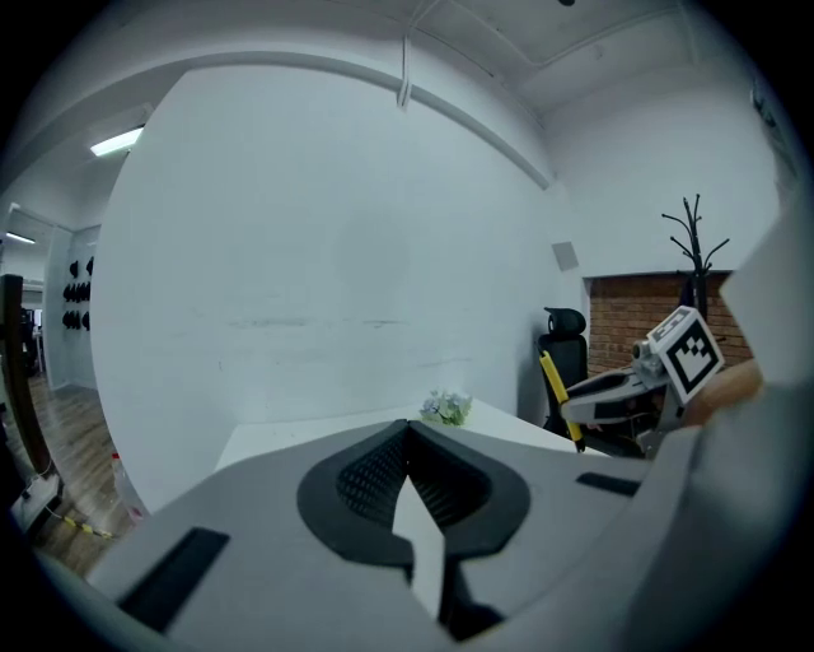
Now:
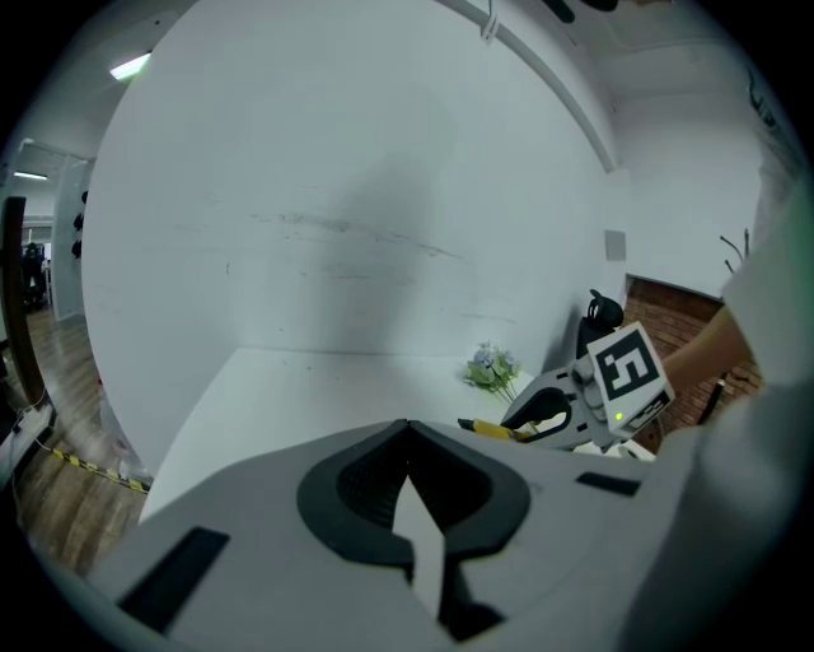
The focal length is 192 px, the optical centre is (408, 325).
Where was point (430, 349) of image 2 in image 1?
[394, 401]
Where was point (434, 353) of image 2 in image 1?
[398, 404]
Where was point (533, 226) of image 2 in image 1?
[469, 272]
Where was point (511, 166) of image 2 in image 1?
[437, 227]
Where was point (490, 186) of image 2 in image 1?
[419, 253]
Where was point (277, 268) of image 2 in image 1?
[258, 361]
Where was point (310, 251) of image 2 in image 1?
[280, 345]
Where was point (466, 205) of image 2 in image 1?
[399, 277]
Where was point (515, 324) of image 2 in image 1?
[473, 360]
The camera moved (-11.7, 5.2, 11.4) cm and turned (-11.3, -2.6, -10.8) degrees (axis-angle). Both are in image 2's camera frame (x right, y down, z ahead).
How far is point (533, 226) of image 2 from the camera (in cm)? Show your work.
Match in image 1: (469, 272)
Lens distortion: too large to triangulate
Depth by eye ≈ 57.9 cm
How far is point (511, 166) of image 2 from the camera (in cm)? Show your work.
Match in image 1: (437, 227)
Lens distortion: too large to triangulate
Depth by eye ≈ 47.3 cm
